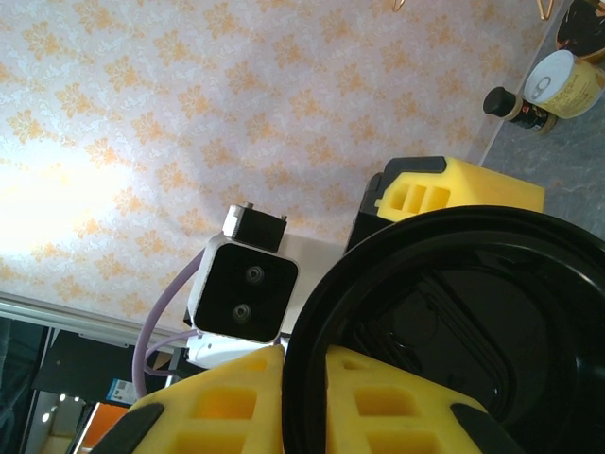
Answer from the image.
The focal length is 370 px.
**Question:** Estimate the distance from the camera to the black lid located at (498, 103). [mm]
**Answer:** 538 mm.

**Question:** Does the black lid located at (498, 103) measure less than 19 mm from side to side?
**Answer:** No.

